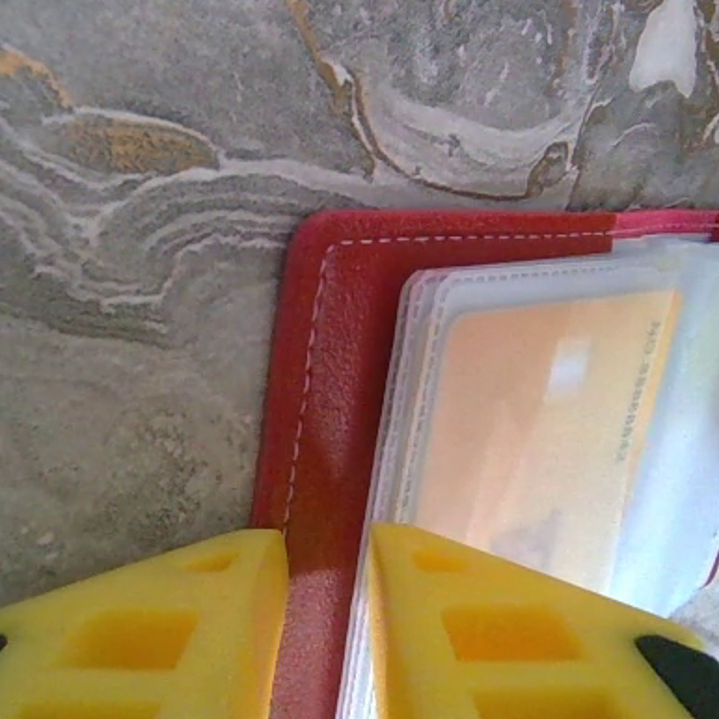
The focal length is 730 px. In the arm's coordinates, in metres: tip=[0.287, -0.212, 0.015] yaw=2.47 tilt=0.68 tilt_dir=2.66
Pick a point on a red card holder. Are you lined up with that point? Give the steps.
Red card holder: at (349, 261)
Going straight down, the gripper lands at: (317, 564)
Error right in the picture ≈ 0.004 m
Error up in the picture ≈ 0.040 m
Picture right, in the arm's axes = (cos(yaw), sin(yaw)) = (cos(2.47), sin(2.47)) = (-0.783, 0.622)
Picture up, in the arm's axes = (-sin(yaw), cos(yaw)) = (-0.622, -0.783)
Move = error right × picture right + error up × picture up = 0.004 × (-0.783, 0.622) + 0.040 × (-0.622, -0.783) = (-0.028, -0.029) m
New position = tip + move = (0.287, -0.212) + (-0.028, -0.029) = (0.259, -0.241) m
Length of the move = √((-0.028)² + (-0.029)²) = 0.040 m
Lined up (within 0.02 m)? 0.040 ≥ 0.02, so no
